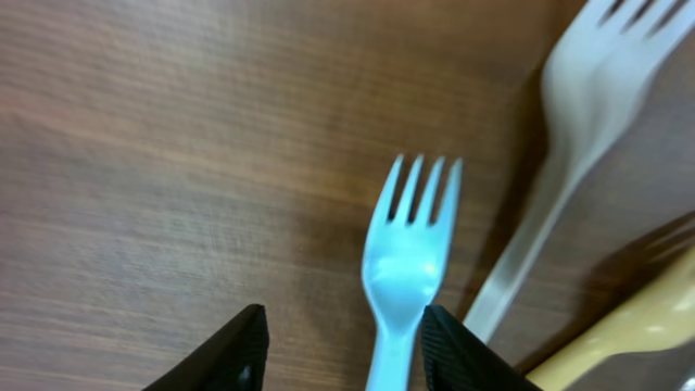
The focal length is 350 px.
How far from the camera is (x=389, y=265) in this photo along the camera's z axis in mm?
107

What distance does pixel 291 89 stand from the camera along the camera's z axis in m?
0.094

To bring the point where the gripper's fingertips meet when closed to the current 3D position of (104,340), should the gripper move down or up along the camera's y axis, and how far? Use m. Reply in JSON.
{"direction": "down", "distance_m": 0.019}

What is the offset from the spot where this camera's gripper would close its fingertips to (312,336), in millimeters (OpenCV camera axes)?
(-12, 16, 29)

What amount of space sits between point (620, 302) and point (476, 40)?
0.328 ft

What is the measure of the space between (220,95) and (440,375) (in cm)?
8.9

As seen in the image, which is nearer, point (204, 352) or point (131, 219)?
point (204, 352)

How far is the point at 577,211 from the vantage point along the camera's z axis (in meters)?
0.106

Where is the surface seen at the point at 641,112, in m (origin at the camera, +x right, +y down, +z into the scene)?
(0.080, -0.023, 0.095)

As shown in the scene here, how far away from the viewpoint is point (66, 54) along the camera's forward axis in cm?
9.2

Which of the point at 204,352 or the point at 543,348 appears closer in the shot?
the point at 204,352

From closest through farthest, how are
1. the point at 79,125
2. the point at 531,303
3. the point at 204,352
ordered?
the point at 204,352 → the point at 79,125 → the point at 531,303

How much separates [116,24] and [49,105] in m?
0.031

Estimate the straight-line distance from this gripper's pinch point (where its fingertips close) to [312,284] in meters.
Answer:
0.024

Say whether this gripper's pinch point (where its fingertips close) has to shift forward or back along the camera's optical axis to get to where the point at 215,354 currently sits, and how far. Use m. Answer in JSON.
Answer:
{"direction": "back", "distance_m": 0.030}

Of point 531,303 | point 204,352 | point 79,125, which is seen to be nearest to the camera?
point 204,352

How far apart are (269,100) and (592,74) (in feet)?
0.272

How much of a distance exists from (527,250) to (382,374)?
65 mm

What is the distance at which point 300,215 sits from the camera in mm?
107

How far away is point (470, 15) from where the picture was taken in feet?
0.285

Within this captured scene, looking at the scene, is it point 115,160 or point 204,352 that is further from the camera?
point 115,160

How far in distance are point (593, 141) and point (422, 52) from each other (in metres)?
0.053

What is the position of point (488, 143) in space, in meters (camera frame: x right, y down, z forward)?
(0.039, -0.015, 0.098)

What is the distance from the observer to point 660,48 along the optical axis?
85 millimetres

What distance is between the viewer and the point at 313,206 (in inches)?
4.18

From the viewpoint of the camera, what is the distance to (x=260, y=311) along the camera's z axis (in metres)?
0.089

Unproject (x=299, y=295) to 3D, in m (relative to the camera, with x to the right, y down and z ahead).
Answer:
(-0.016, 0.033, 0.118)
